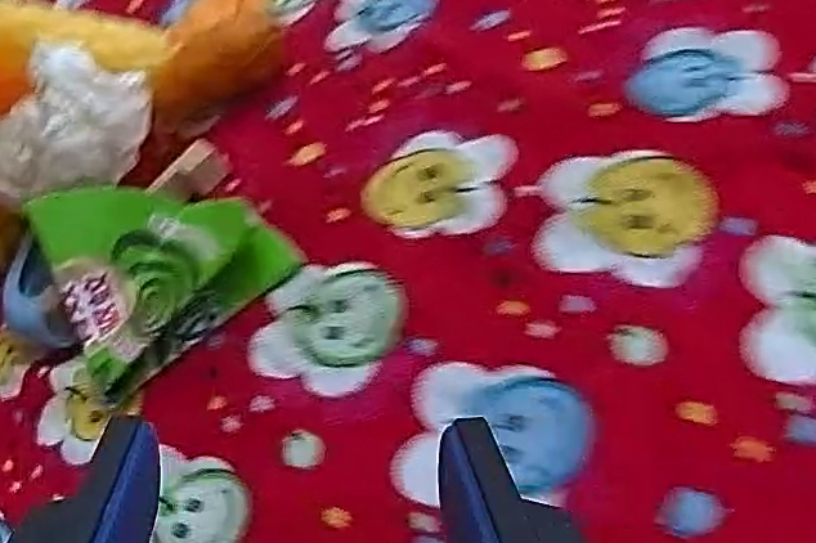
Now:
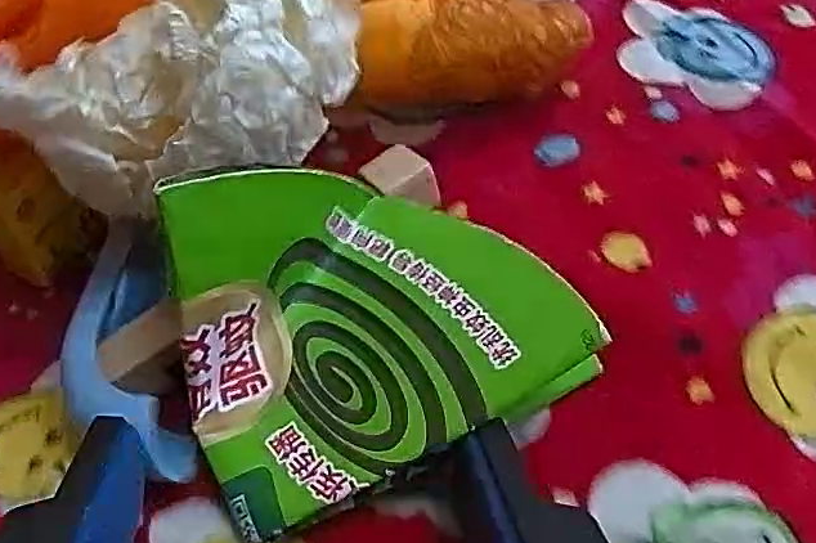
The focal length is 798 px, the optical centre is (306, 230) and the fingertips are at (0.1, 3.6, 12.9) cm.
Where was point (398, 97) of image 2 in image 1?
[187, 108]
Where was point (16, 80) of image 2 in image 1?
out of view
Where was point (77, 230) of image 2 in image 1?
[15, 230]
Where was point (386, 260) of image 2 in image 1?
[168, 231]
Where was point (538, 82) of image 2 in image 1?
[264, 76]
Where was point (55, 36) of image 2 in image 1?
out of view
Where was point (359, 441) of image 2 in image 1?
[151, 326]
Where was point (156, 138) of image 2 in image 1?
[31, 175]
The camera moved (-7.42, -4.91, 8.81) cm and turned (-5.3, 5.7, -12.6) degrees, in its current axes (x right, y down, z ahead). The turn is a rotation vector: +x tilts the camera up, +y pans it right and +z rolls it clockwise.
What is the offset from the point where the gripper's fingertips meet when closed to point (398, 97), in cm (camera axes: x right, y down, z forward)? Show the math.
In image 1: (187, 108)
Lens distortion: small
Without the rotation = (187, 108) rotated by (5.3, -5.7, 12.6) degrees = (141, -4)
Parallax in x = 141 - 398 = -257 px
Pixels from centre = 141 - 306 = -165 px
Depth = (focal length * move right - pixels from centre * move ahead) / parallax = (798 * (-7.42) - (-165) * 8.81) / (-257) = (-5921.16 - (-1453.65)) / (-257) = -4467.51 / (-257) = 17.4 cm
Right of the camera = (x - centre x) * depth / focal length = (398 - 306) * 17.4 / 798 = 2.0 cm
Down from the camera = (y - centre y) * depth / focal length = (97 - 230) * 17.4 / 798 = -2.9 cm
From the fingertips = (right, down, depth) - fingertips = (2.0, -2.9, 17.4) - (0.1, 3.6, 12.9) = (1.9, -6.5, 4.5) cm
Between the fingers? no
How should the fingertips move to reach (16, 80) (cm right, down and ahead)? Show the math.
In image 1: out of view, so can't triangulate
Depth by eye ≈ 13.2 cm
Right of the camera ≈ -5.1 cm
Down from the camera ≈ -2.6 cm
From the fingertips = (right, down, depth) - fingertips = (-5.1, -2.6, 13.2) - (0.1, 3.6, 12.9) = (-5.2, -6.2, 0.3) cm
Between the fingers? no
